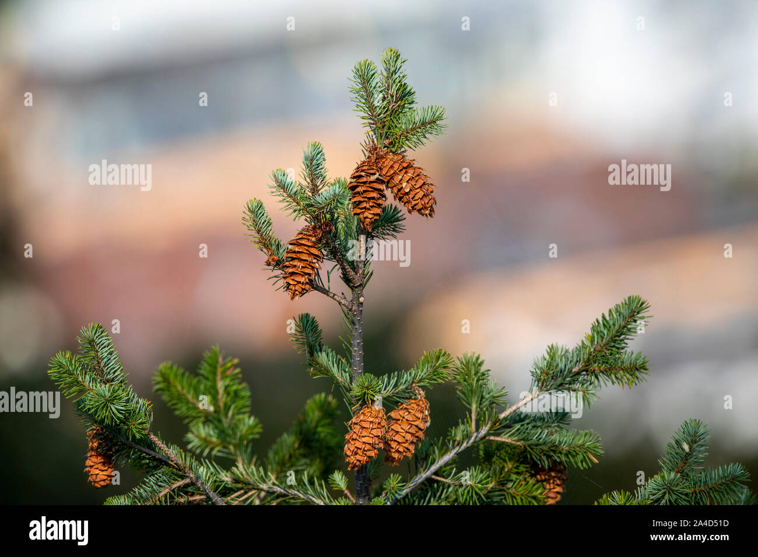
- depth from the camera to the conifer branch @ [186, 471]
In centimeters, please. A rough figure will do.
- 43 centimeters
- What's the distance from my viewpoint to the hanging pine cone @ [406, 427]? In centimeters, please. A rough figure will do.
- 43 centimeters
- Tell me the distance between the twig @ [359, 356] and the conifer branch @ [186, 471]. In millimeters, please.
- 165 millimeters
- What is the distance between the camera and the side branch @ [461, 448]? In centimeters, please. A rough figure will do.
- 45 centimeters
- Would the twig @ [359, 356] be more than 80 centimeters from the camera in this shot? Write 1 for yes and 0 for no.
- 0
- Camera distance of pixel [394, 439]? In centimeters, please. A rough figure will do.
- 43 centimeters
